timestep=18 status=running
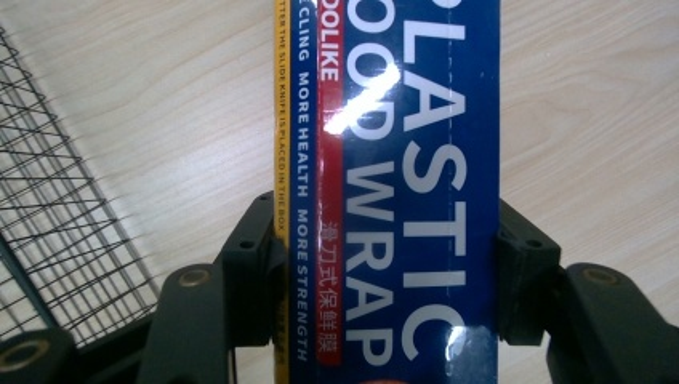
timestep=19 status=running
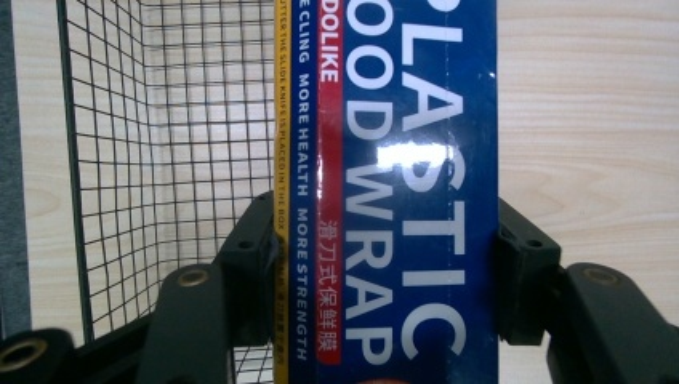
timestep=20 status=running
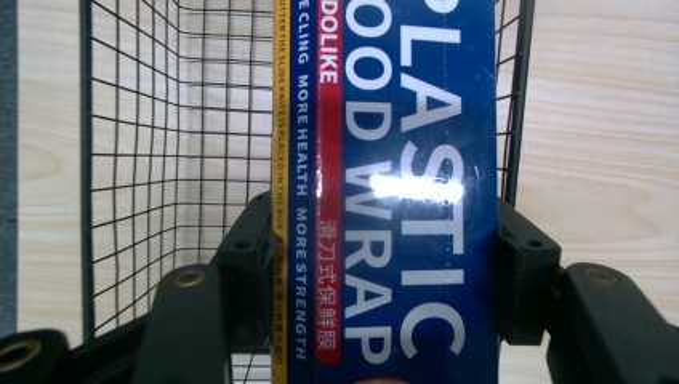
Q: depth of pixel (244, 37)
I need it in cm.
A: Roughly 18.6 centimetres.
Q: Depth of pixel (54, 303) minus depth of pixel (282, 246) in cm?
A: by 12.2 centimetres
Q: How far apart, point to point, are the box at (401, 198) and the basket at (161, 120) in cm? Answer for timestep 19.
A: Just about 20.9 centimetres.
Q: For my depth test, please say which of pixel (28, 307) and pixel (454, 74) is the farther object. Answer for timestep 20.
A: Pixel (28, 307) sits farther back.
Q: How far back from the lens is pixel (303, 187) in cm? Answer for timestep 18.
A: 7.5 centimetres, roughly.
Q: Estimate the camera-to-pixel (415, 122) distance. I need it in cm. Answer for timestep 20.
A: Around 7.7 centimetres.
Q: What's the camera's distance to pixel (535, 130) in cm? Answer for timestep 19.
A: It's roughly 24.1 centimetres from the lens.
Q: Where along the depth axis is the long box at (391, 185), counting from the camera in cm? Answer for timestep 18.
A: That's 7.6 centimetres.
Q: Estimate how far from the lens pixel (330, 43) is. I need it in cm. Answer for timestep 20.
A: Roughly 7.5 centimetres.
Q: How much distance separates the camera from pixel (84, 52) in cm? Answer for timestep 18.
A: Estimated at 19.0 centimetres.
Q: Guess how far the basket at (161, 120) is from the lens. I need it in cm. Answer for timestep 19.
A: It's roughly 23.0 centimetres from the lens.
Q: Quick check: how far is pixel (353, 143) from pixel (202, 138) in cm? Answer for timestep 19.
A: About 18.5 centimetres, straight-line.
